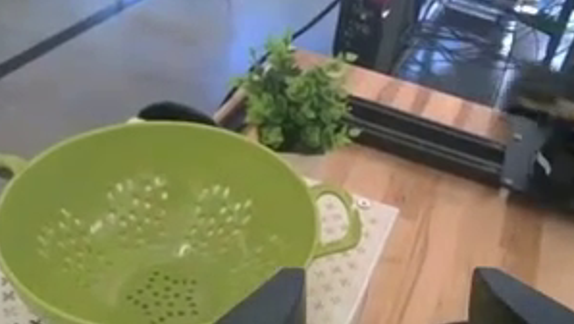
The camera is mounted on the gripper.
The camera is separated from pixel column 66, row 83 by 2.3 meters.
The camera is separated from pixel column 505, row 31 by 2.8 meters.
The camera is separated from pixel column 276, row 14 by 3.0 meters.
